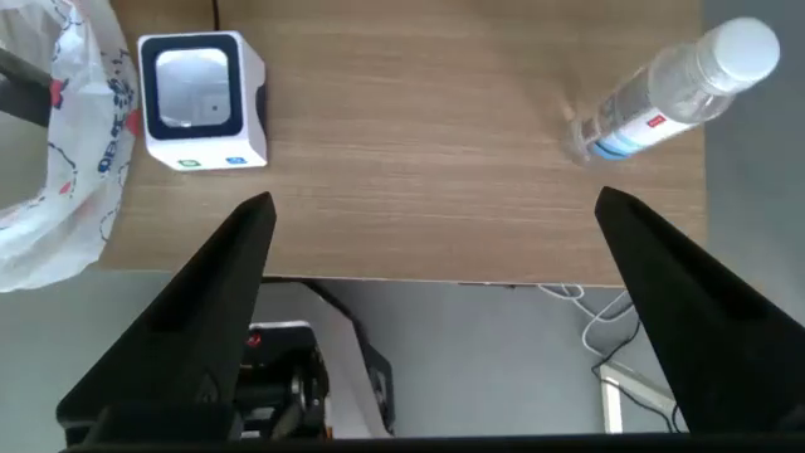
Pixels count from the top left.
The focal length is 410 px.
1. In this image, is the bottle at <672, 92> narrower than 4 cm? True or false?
False
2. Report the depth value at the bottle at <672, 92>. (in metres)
Approximately 0.263 m
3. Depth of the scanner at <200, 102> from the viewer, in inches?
Approximately 14.2 in
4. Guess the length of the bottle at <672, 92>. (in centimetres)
Approximately 16.7 cm
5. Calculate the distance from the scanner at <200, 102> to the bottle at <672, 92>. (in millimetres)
Approximately 365 mm
